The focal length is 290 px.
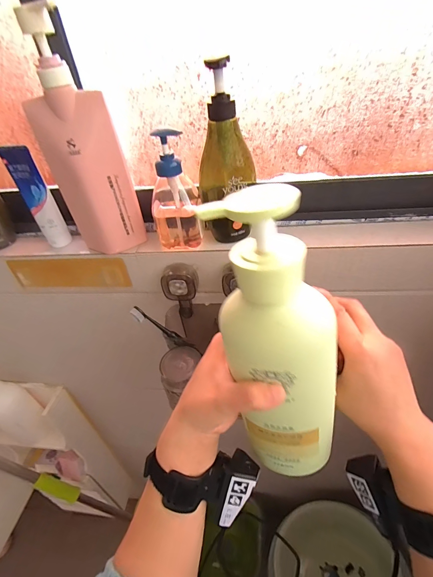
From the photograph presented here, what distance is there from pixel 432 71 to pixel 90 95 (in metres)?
0.407

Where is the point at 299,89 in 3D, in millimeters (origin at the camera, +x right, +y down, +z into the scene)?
(106, -253, 363)

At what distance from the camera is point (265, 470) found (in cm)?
101.3

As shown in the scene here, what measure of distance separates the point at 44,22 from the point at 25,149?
0.154 meters

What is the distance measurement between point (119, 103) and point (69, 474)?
36.99 inches

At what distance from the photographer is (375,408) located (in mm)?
245

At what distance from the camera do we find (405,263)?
0.404m

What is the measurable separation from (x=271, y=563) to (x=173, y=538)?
0.806m

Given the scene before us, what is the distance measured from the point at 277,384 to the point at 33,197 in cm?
45.8

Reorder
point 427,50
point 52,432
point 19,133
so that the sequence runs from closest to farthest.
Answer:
1. point 427,50
2. point 19,133
3. point 52,432

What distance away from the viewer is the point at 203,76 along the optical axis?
1.203ft

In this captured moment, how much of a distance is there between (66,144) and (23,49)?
0.177m

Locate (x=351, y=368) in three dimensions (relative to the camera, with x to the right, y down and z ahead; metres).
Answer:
(0.119, 0.071, 0.253)

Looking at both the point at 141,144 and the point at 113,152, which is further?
the point at 141,144

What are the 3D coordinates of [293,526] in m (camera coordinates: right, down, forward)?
(0.245, 0.754, 0.905)

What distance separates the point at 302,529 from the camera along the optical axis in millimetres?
897

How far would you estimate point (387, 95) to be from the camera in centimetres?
35.5

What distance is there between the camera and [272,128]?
0.393m

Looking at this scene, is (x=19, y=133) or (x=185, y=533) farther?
(x=19, y=133)

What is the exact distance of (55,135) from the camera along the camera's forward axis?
0.352m

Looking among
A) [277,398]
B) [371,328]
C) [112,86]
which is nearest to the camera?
[277,398]

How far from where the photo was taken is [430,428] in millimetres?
244

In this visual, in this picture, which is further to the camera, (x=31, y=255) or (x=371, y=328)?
(x=31, y=255)
